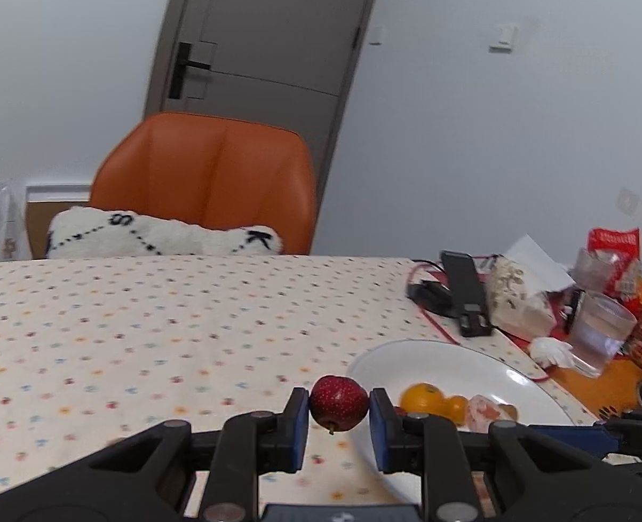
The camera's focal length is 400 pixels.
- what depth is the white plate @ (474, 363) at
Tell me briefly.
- About 1.1 feet from the camera.
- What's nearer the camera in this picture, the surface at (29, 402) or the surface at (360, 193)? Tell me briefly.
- The surface at (29, 402) is closer.
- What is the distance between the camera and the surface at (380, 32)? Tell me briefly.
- About 5.1 feet.
